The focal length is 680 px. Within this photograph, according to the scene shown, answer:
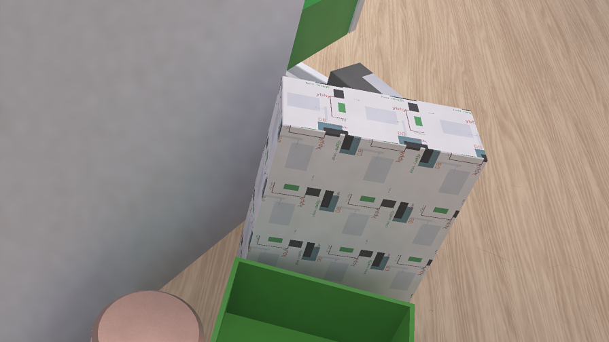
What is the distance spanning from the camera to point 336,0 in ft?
2.013

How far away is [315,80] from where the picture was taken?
78.0cm

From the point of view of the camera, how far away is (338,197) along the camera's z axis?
532 mm

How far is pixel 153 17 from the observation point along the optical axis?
388 millimetres

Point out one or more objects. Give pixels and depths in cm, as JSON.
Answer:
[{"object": "box", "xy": [359, 186], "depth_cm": 52.4}]

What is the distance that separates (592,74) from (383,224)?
73.9cm

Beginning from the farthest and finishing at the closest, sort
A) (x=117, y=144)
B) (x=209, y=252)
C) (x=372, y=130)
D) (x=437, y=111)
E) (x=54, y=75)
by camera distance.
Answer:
(x=209, y=252)
(x=437, y=111)
(x=372, y=130)
(x=117, y=144)
(x=54, y=75)

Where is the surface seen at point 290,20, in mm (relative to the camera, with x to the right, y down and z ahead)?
(-11, -119, 536)

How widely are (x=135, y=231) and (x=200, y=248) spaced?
132 millimetres

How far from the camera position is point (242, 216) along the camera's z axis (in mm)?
685

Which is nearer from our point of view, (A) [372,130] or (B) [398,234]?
(A) [372,130]

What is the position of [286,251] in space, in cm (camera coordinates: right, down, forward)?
(-1.5, 6.8, 57.3)

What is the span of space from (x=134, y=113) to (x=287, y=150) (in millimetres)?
122

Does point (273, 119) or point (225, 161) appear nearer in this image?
point (273, 119)

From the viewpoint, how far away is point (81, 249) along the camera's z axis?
0.459 m

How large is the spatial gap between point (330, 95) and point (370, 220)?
10.9 centimetres

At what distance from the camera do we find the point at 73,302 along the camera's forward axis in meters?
0.489

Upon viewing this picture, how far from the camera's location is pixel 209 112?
1.662 ft
